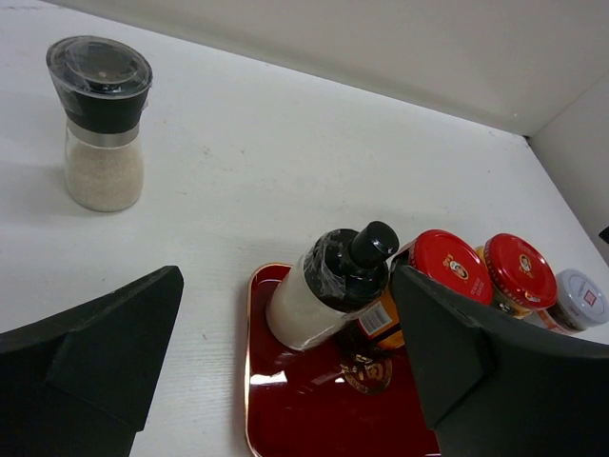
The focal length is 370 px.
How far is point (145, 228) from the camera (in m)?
0.336
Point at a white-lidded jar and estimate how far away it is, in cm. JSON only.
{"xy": [580, 309], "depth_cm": 36.2}
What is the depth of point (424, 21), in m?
0.563
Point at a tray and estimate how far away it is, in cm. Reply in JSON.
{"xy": [314, 404], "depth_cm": 30.6}
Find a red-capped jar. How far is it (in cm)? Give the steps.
Pixel: (523, 278)
Edge pixels: (507, 234), (530, 313)
Span in pixels = √((530 - 507)² + (313 - 234)²) = 82 px
Actual span ≈ 6.5 cm
Depth = focal length × actual span / span in pixels = 370 × 6.5 / 82 = 29.3 cm
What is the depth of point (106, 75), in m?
0.239
